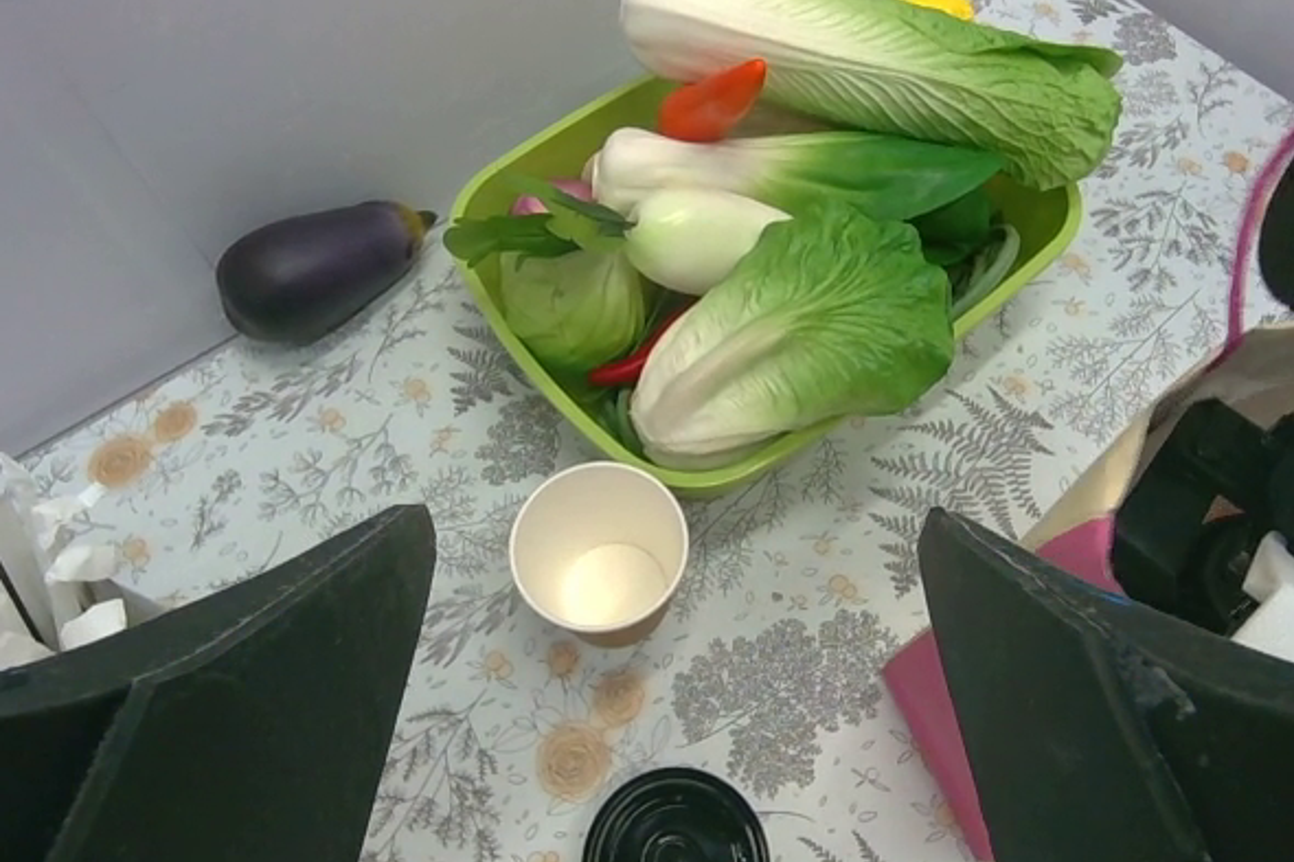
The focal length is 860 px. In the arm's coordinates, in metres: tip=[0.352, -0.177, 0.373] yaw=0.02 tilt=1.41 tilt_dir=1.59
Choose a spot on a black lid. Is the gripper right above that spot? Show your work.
Black lid: at (674, 845)
Going straight down, the gripper lands at: (689, 786)
Offset right in the image ≈ -0.008 m
Offset up in the image ≈ -0.026 m
Image right, in the arm's axes = (cos(yaw), sin(yaw)) = (cos(0.02), sin(0.02)) = (1.000, 0.020)
Image up, in the arm's axes = (-sin(yaw), cos(yaw)) = (-0.020, 1.000)
Move = offset right · image right + offset up · image up = -0.008 · (1.000, 0.020) + (-0.026) · (-0.020, 1.000) = (-0.007, -0.026) m
Target = tip + move = (0.352, -0.177) + (-0.007, -0.026) = (0.345, -0.203) m
Length of the move = √((-0.007)² + (-0.026)²) = 0.027 m
Lined up (within 0.02 m)? 0.027 ≥ 0.02, so no
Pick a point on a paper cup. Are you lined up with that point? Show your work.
Paper cup: at (597, 547)
Going straight down, the gripper lands at: (689, 786)
Offset right in the image ≈ -0.054 m
Offset up in the image ≈ 0.133 m
Image right, in the arm's axes = (cos(yaw), sin(yaw)) = (cos(0.02), sin(0.02)) = (1.000, 0.020)
Image up, in the arm's axes = (-sin(yaw), cos(yaw)) = (-0.020, 1.000)
Move = offset right · image right + offset up · image up = -0.054 · (1.000, 0.020) + 0.133 · (-0.020, 1.000) = (-0.057, 0.132) m
Target = tip + move = (0.352, -0.177) + (-0.057, 0.132) = (0.295, -0.045) m
Length of the move = √((-0.057)² + 0.132²) = 0.144 m
Lined up (within 0.02 m)? 0.144 ≥ 0.02, so no
